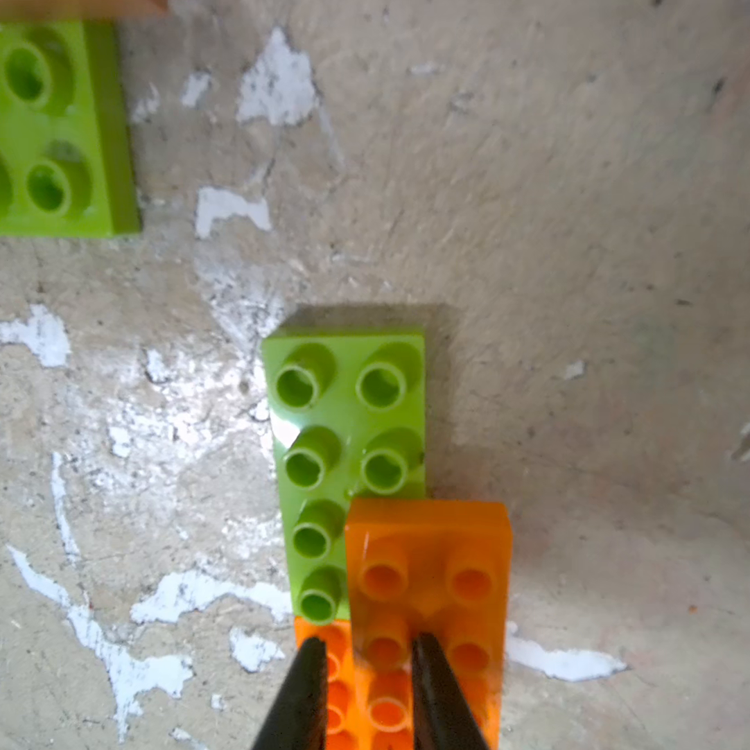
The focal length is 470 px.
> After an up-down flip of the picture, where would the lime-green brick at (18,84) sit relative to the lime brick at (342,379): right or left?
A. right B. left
B.
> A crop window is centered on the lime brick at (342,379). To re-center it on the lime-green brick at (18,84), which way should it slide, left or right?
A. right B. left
B.
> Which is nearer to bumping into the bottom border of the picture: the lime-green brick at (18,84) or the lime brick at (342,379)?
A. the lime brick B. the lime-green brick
A.
